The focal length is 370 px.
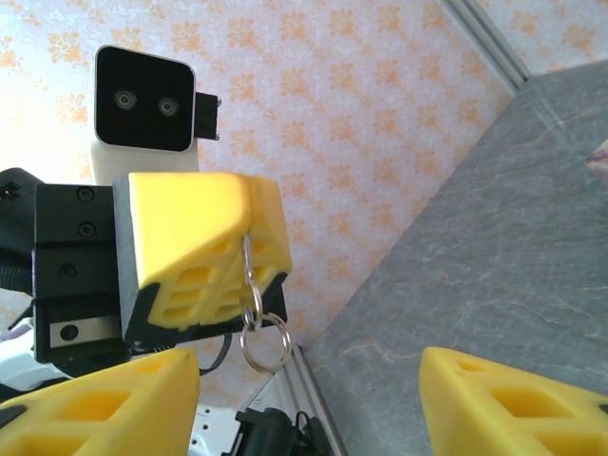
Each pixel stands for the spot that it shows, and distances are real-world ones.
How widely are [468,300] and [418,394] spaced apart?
13.9 cm

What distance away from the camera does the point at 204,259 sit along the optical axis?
0.102 metres

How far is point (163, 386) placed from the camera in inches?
2.91

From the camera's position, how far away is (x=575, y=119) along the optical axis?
0.555 m

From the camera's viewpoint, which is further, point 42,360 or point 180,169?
point 180,169

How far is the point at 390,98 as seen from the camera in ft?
2.410

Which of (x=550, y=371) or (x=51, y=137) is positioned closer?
(x=550, y=371)

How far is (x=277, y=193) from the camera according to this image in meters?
0.121

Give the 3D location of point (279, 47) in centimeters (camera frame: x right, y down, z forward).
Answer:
(-5.1, -32.1, 66.7)

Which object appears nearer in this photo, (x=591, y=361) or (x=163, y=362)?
(x=163, y=362)

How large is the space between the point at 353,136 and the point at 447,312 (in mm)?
382

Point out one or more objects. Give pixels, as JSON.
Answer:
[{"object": "small silvery split ring", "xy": [263, 340]}, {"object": "thin silvery wire link", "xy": [248, 271]}]

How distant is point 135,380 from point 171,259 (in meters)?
0.034

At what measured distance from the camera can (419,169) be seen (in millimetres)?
778

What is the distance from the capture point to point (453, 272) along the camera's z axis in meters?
0.552

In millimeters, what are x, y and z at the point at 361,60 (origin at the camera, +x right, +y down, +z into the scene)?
(102, -314, 706)

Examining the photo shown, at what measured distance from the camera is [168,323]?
0.125 m

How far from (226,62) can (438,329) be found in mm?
555
